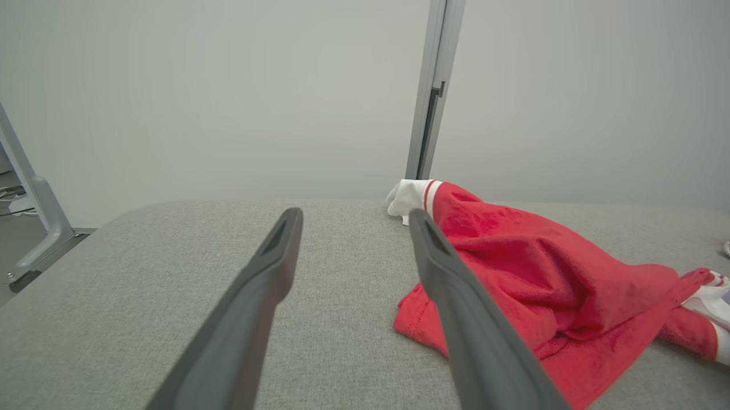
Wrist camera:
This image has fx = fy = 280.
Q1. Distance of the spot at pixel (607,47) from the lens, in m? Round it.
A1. 0.58 meters

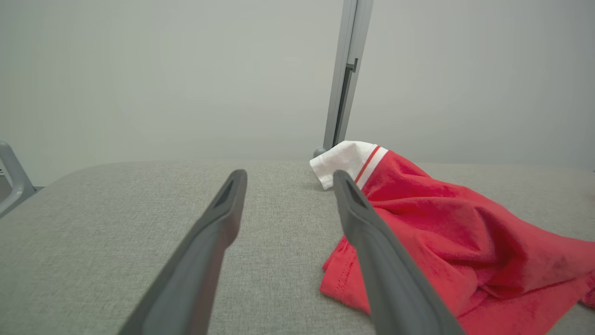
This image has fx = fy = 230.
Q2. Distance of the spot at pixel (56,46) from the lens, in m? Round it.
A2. 0.53 meters

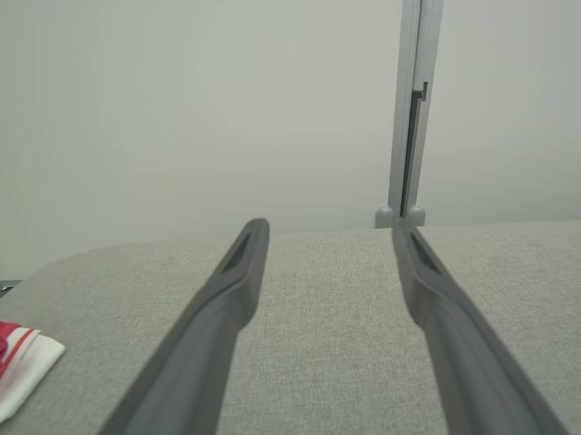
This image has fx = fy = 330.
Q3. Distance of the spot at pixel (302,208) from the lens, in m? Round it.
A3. 0.71 meters

